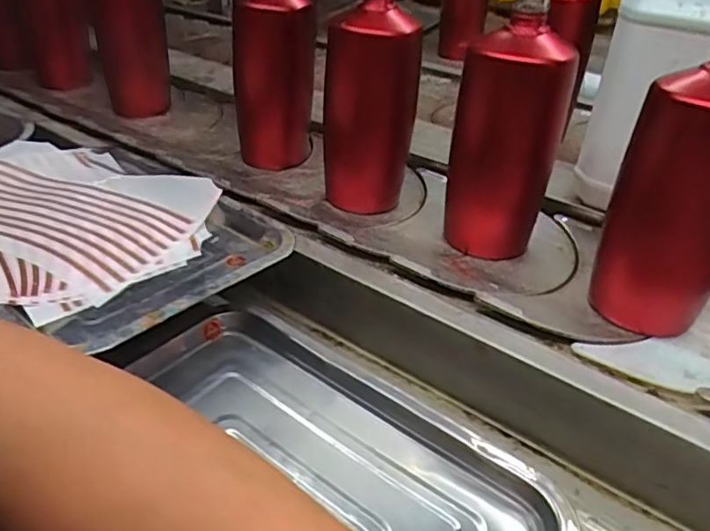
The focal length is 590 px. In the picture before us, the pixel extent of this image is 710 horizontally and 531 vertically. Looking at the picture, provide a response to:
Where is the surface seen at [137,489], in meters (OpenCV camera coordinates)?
(-0.063, 0.065, 0.169)

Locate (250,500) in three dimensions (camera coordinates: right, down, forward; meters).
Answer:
(-0.032, 0.073, 0.183)

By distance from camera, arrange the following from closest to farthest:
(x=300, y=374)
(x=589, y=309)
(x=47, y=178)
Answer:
(x=300, y=374) → (x=589, y=309) → (x=47, y=178)

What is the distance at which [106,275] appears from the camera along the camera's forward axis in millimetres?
409

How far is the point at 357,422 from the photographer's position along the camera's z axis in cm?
37.8

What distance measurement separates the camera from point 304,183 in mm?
609

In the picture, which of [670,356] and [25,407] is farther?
[670,356]

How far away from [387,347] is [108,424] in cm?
32.9

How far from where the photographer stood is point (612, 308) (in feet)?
1.46

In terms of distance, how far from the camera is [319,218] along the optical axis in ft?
1.77

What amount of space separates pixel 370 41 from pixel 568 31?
0.28 meters

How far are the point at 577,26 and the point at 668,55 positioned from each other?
184mm

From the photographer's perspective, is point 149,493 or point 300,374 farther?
point 300,374

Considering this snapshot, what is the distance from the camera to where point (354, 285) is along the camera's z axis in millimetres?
465

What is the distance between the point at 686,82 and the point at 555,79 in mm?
85

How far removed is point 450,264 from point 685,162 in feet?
0.59

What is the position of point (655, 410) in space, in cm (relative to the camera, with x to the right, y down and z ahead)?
(17.6, 8.5, 36.1)

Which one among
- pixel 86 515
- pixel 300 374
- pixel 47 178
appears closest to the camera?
pixel 86 515

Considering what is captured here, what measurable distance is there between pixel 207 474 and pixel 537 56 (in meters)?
0.39

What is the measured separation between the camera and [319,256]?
47.9 centimetres

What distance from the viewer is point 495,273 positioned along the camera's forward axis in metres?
0.49

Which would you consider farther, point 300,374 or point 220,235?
point 220,235

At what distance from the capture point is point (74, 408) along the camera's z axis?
172 mm
